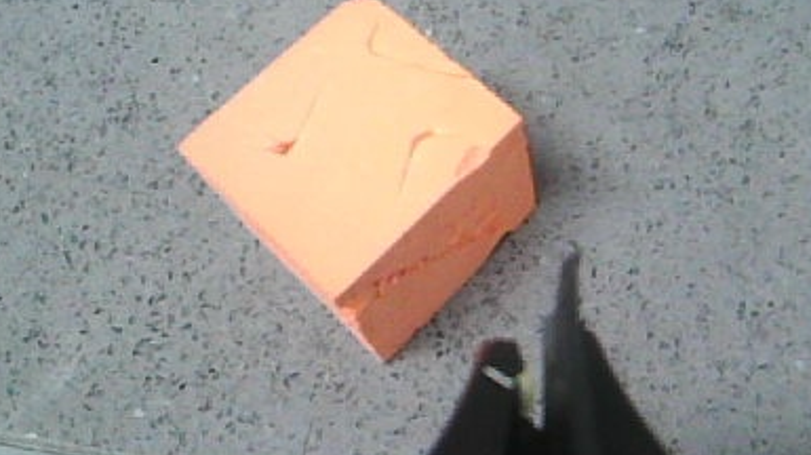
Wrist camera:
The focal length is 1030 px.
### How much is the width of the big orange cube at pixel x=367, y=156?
It measures about 7.9 centimetres.

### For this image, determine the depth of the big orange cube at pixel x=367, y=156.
Maybe 25.0 centimetres.

